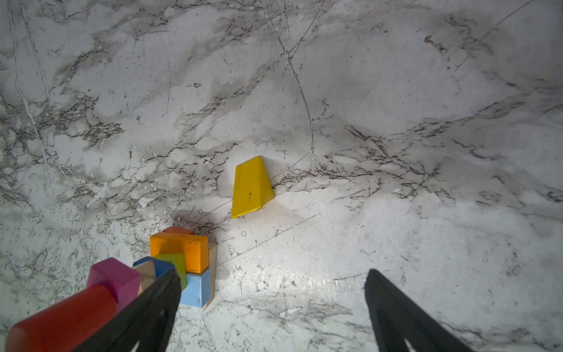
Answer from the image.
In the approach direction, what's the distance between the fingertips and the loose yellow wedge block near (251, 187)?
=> 8.4 cm
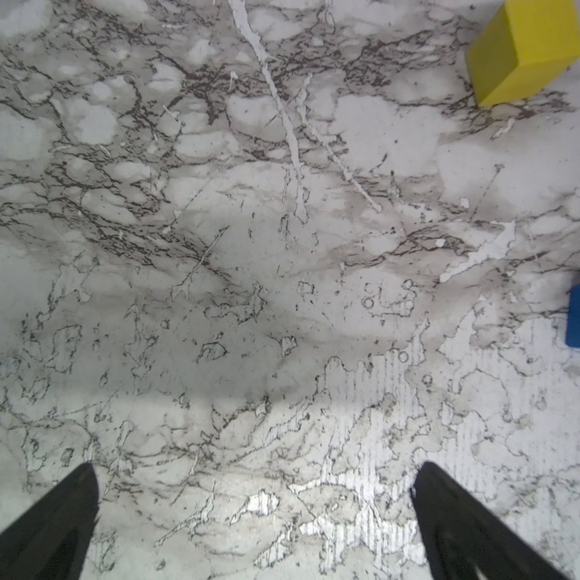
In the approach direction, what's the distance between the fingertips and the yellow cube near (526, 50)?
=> 11.3 cm
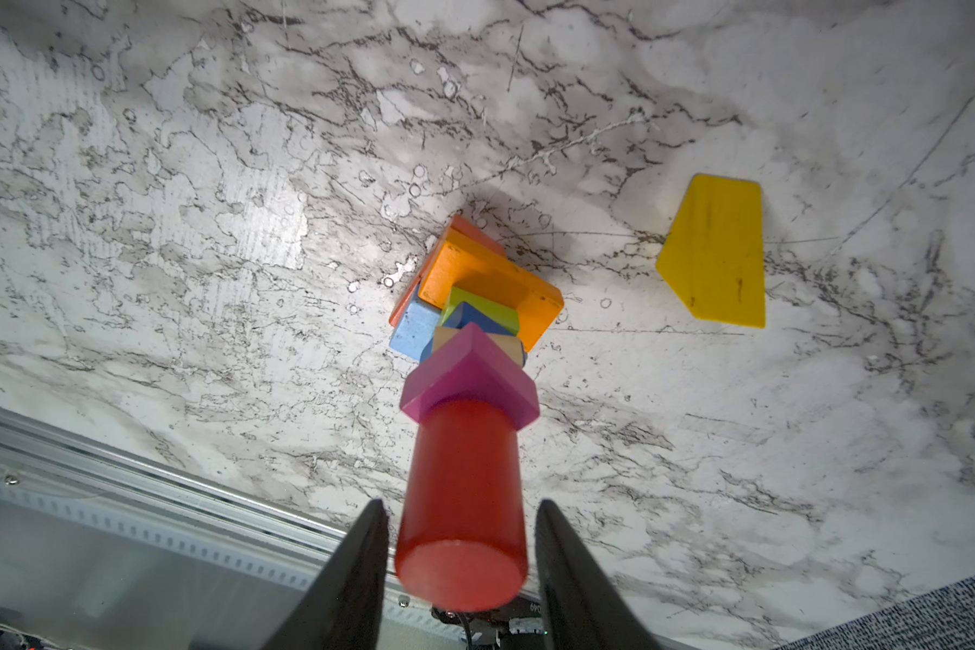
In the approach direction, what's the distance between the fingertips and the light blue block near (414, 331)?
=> 8.4 cm
